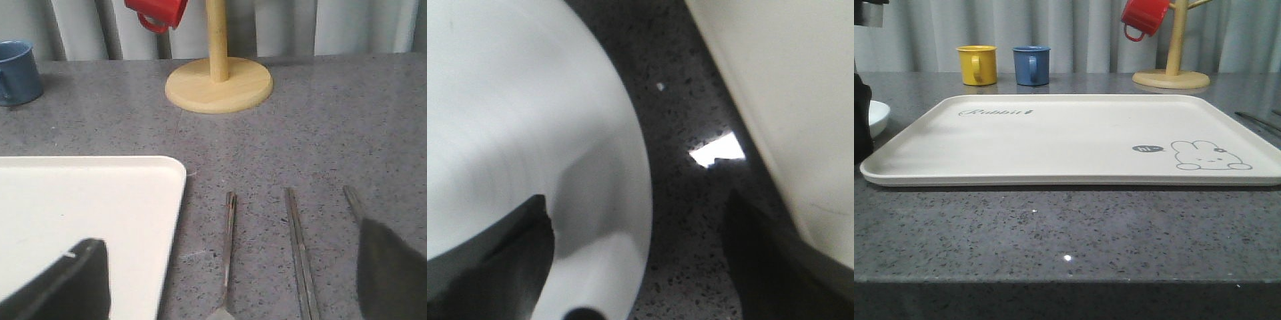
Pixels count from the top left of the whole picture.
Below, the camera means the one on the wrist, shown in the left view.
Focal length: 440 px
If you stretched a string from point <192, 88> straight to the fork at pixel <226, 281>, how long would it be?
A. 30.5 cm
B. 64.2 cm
A. 30.5 cm

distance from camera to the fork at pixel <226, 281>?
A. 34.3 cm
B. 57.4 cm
A. 34.3 cm

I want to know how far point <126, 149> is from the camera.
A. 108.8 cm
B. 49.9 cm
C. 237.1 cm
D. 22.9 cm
B. 49.9 cm

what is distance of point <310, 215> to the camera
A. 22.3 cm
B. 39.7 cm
B. 39.7 cm

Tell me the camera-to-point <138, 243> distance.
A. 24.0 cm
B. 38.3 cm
B. 38.3 cm

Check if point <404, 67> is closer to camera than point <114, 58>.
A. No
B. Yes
B. Yes

